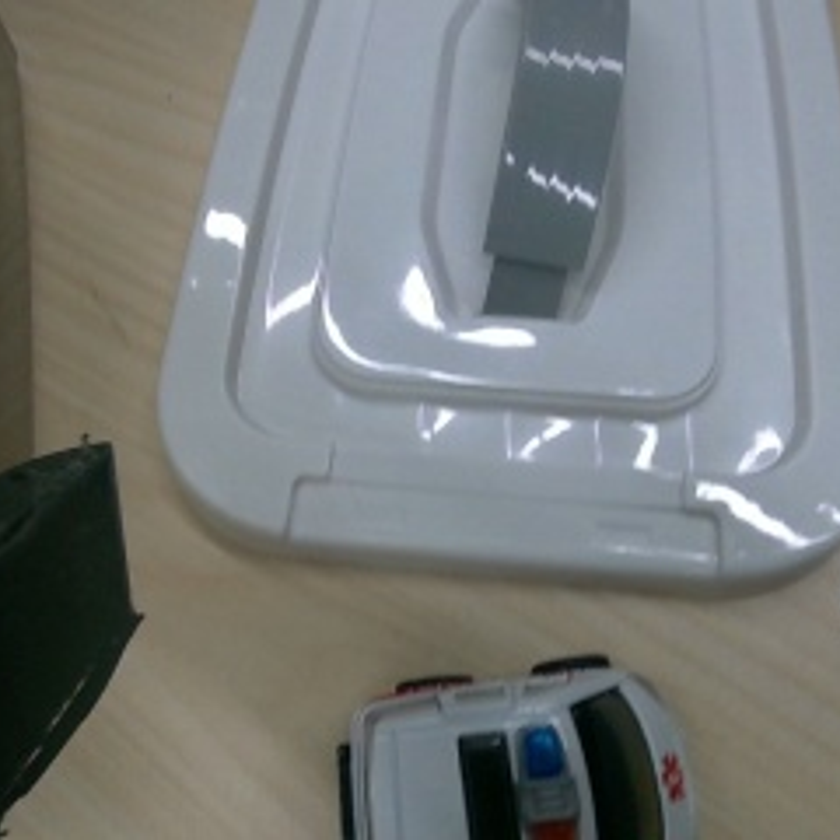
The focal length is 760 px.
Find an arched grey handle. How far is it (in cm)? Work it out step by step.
Location: (572, 57)
Edges: (503, 149), (607, 165)
Size in the image = √((607 − 503)² + (165 − 149)²) = 105 px
True size ≈ 2.4 cm
Depth = focal length × true size ÷ size in the image = 760 × 2.4 ÷ 105 = 17.4 cm
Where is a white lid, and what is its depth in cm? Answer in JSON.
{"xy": [635, 439], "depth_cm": 17.3}
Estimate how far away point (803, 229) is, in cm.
19.2
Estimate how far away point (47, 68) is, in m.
0.240
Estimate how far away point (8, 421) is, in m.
0.190
